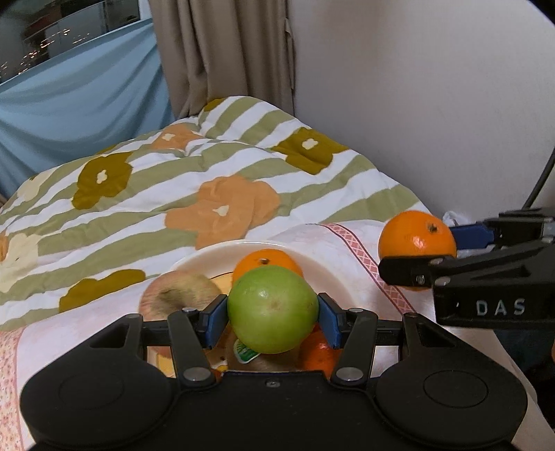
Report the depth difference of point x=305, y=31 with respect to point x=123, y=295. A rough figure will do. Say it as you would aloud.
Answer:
sixty-two centimetres
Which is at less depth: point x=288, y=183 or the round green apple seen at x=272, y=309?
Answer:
the round green apple seen at x=272, y=309
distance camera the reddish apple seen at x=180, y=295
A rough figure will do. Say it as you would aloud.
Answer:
eighteen centimetres
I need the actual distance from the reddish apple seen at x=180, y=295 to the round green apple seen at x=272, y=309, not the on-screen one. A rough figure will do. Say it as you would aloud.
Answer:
nine centimetres
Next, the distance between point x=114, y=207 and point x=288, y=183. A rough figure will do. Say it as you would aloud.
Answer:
forty-nine centimetres
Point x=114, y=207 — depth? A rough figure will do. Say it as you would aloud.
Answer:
sixty-three centimetres
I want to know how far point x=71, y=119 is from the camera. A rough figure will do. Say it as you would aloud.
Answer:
ninety centimetres
